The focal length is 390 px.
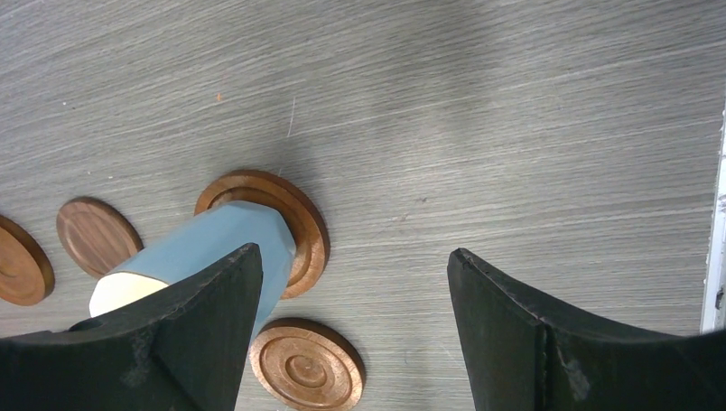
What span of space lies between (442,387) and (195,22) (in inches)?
13.13

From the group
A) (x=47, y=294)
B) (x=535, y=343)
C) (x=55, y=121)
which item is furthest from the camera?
(x=47, y=294)

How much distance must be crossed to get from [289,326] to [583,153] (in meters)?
0.256

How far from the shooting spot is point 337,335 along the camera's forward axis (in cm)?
33.2

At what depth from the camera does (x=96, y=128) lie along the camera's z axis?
0.999 ft

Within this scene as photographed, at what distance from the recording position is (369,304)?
312 mm

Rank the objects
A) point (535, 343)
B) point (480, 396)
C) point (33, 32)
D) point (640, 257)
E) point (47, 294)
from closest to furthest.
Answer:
1. point (535, 343)
2. point (480, 396)
3. point (640, 257)
4. point (33, 32)
5. point (47, 294)

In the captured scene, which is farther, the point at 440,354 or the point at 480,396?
the point at 440,354

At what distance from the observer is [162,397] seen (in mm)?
76

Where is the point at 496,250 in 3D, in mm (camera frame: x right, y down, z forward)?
(90, 30, 263)

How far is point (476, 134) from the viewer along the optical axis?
0.769ft

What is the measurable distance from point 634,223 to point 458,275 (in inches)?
6.52

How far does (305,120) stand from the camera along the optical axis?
258 millimetres

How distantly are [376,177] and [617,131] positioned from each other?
0.142m

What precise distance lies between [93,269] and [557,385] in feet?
1.394

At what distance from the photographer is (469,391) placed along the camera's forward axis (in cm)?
32.5

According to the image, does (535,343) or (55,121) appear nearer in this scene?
(535,343)

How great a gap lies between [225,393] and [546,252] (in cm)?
21.7

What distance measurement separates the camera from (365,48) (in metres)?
0.229

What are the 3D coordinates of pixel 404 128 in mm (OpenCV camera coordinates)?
(26, -48, 244)

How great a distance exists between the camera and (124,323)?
0.247 feet

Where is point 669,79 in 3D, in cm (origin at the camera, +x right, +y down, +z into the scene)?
(15.7, -6.5, 19.8)

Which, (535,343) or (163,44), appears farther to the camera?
(163,44)
